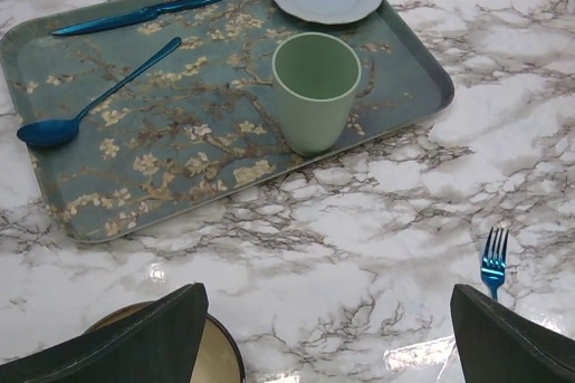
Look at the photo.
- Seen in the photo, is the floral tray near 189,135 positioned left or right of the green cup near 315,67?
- left
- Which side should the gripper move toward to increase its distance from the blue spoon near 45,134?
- right
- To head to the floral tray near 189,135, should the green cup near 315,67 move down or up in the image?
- down
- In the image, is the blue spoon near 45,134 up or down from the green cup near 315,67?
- down
